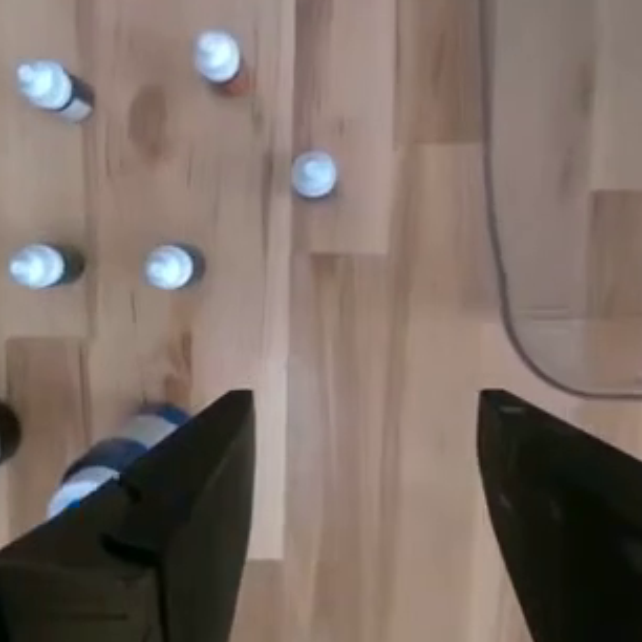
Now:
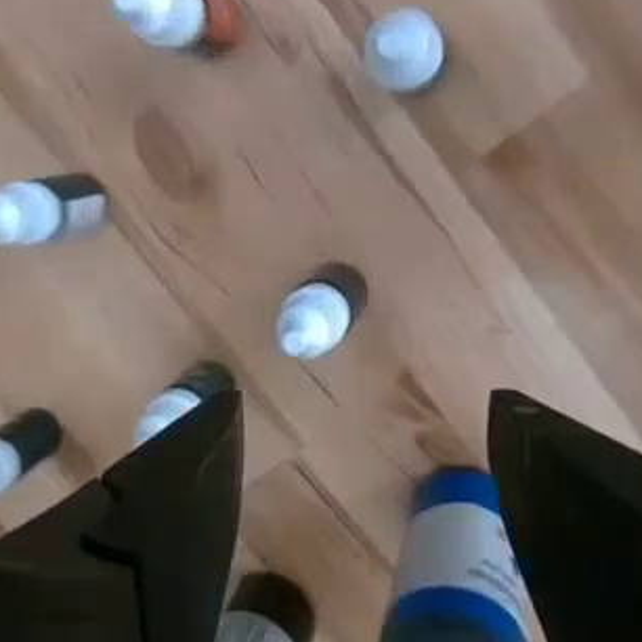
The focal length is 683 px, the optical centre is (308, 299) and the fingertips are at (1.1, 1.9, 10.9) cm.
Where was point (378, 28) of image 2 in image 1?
[311, 156]
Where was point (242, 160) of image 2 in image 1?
[189, 157]
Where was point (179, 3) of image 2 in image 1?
[229, 62]
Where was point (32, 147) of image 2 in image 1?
[69, 46]
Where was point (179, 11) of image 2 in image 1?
[226, 66]
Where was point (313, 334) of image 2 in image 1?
[167, 273]
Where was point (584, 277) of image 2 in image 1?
[316, 352]
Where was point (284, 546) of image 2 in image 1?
[30, 394]
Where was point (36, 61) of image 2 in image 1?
[113, 5]
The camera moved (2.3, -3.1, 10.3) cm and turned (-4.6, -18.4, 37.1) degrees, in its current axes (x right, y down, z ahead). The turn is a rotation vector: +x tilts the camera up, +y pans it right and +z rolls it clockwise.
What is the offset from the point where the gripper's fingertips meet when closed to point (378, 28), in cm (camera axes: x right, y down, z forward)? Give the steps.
Match in image 1: (311, 156)
Lens distortion: small
With the camera's turn undone = (311, 156) rotated by (4.6, 18.4, -37.1) degrees = (412, 53)
Shift in x = 412 - 378 = 34 px
Pixels from centre = 412 - 308 = 104 px
Depth = (focal length * move right - pixels from centre * move ahead) / shift = (683 * 2.3 - 104 * 10.3) / 34 = (1570.9 - 1071.2) / 34 = 499.7 / 34 = 14.7 cm
Right of the camera = (x - centre x) * depth / focal length = (378 - 308) * 14.7 / 683 = 1.5 cm
Down from the camera = (y - centre y) * depth / focal length = (28 - 299) * 14.7 / 683 = -5.8 cm
From the fingertips = (right, down, depth) - fingertips = (1.5, -5.8, 14.7) - (1.1, 1.9, 10.9) = (0.4, -7.7, 3.8) cm
Between the fingers? no
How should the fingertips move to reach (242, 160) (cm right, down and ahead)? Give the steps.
Match in image 1: (189, 157)
Lens distortion: small
With the camera's turn undone = (189, 157) rotated by (4.6, 18.4, -37.1) degrees = (316, 138)
Shift in x = 316 - 242 = 74 px
Pixels from centre = 316 - 308 = 8 px
Depth = (focal length * move right - pixels from centre * move ahead) / shift = (683 * 2.3 - 8 * 10.3) / 74 = (1570.9 - 82.4) / 74 = 1488.5 / 74 = 20.1 cm
Right of the camera = (x - centre x) * depth / focal length = (242 - 308) * 20.1 / 683 = -1.9 cm
Down from the camera = (y - centre y) * depth / focal length = (160 - 299) * 20.1 / 683 = -4.1 cm
From the fingertips = (right, down, depth) - fingertips = (-1.9, -4.1, 20.1) - (1.1, 1.9, 10.9) = (-3.0, -6.0, 9.2) cm
Between the fingers? no
